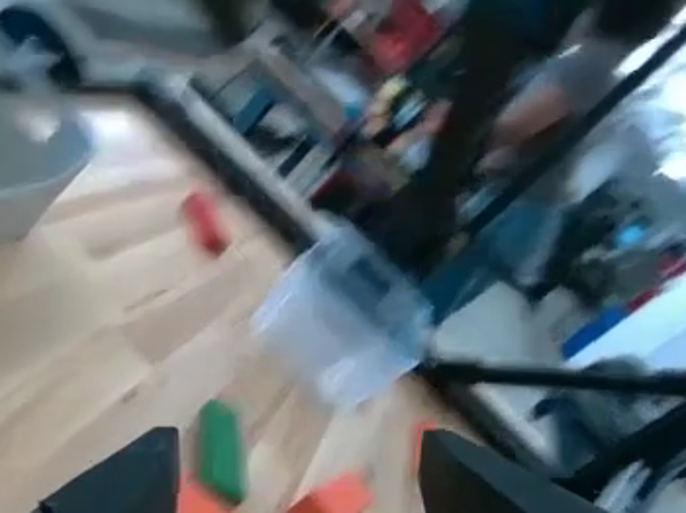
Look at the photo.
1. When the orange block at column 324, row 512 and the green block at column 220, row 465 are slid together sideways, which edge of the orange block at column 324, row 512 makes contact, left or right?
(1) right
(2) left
2
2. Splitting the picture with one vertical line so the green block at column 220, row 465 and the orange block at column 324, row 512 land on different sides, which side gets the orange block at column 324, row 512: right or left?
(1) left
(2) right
2
